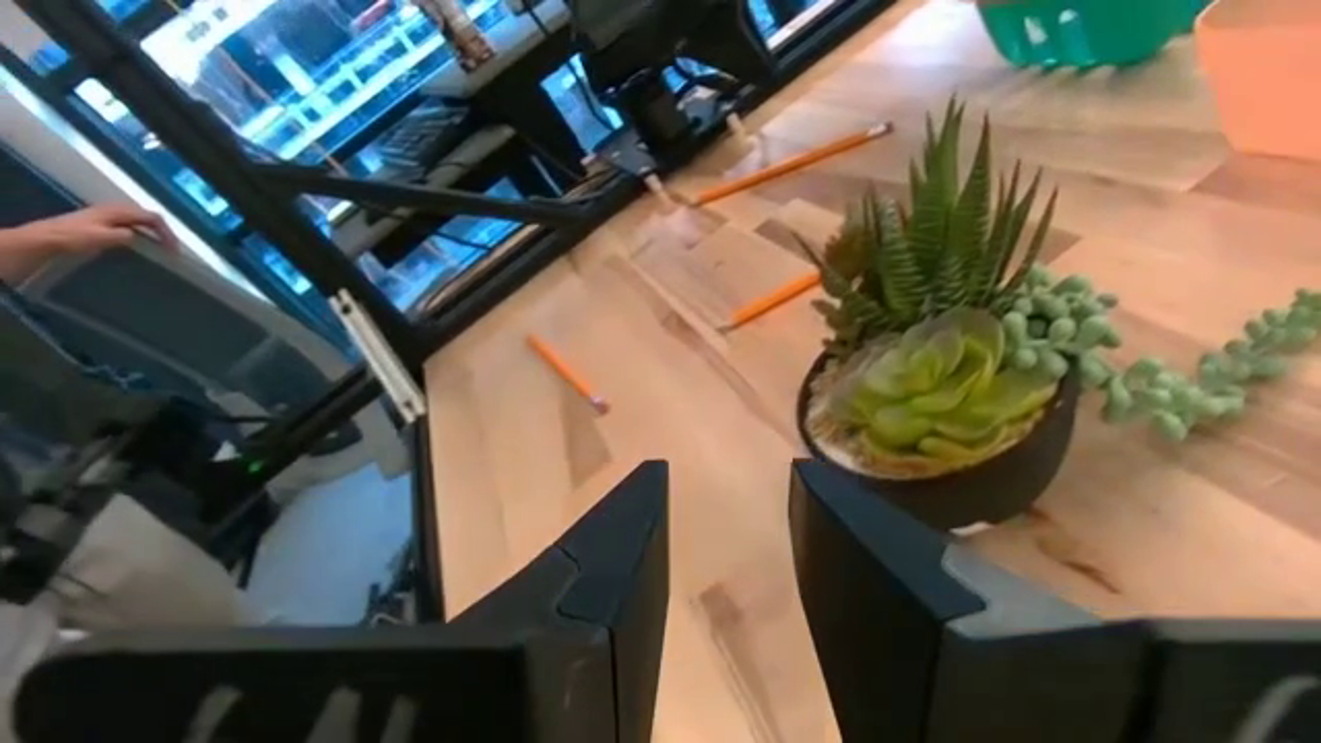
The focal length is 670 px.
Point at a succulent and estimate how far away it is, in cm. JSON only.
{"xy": [933, 405], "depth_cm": 21.7}
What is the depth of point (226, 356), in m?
1.565
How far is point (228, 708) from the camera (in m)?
0.035
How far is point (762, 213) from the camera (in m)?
0.546
